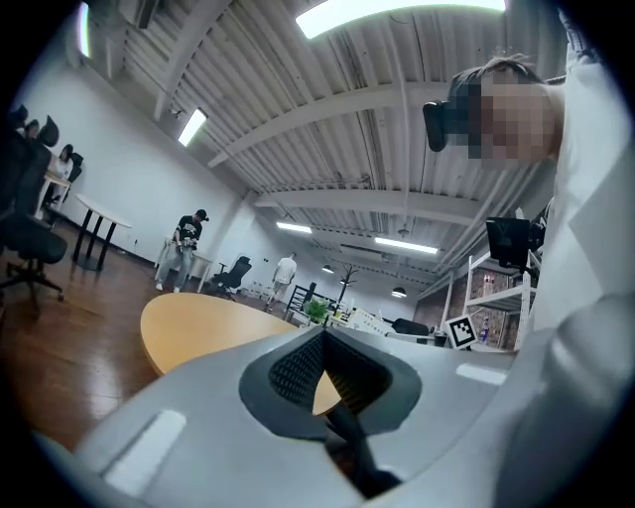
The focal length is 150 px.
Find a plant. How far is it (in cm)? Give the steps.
Position in the image: (316, 310)
Edge pixels: (302, 309), (326, 312)
Size in the image = √((326 - 302)² + (312 - 309)²) = 24 px
Actual size ≈ 14.6 cm
Distance from the camera = focal length × actual size / size in the image = 150 × 14.6 / 24 = 91.2 cm
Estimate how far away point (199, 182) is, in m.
2.871
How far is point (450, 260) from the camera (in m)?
2.846
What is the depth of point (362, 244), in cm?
436.7
